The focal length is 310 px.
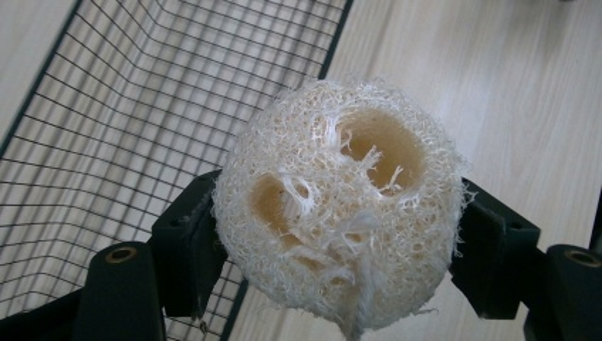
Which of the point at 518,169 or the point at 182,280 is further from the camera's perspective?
the point at 518,169

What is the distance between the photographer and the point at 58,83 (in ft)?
0.800

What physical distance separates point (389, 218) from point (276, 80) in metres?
0.204

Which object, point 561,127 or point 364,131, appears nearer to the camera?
point 364,131

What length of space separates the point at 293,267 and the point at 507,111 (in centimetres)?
26.4

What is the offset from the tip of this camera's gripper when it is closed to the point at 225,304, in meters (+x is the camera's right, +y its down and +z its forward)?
(-0.066, 0.091, 0.113)

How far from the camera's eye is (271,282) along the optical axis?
65mm

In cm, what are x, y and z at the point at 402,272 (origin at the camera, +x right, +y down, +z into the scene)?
(2.1, 2.1, 6.5)

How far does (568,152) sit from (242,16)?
11.43 inches

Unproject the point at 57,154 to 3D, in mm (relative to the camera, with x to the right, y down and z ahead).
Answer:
(-187, -13, 235)

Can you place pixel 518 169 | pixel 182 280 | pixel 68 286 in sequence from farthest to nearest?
1. pixel 518 169
2. pixel 68 286
3. pixel 182 280

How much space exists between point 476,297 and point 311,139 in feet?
0.186

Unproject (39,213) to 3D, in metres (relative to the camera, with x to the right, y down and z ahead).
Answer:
(-0.197, 0.032, 0.229)

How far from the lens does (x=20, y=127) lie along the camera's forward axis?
0.239 metres

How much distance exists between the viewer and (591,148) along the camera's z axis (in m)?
0.250

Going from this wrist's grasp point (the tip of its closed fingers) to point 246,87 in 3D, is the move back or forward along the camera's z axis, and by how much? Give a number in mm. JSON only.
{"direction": "forward", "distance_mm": 133}

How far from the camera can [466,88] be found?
253 mm

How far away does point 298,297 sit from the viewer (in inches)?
2.50

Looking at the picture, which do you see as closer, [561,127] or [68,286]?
[68,286]

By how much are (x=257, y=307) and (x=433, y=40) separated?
0.256 meters

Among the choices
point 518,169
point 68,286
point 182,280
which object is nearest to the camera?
point 182,280

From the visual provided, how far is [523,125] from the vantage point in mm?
251

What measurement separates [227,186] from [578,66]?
0.327 metres

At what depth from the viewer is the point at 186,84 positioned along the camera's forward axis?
0.807 ft

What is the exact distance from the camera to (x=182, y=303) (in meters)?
0.071

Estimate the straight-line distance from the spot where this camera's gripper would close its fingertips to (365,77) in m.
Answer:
0.167

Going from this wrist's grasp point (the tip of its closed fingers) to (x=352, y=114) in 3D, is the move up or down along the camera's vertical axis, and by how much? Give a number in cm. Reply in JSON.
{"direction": "up", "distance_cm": 2.1}
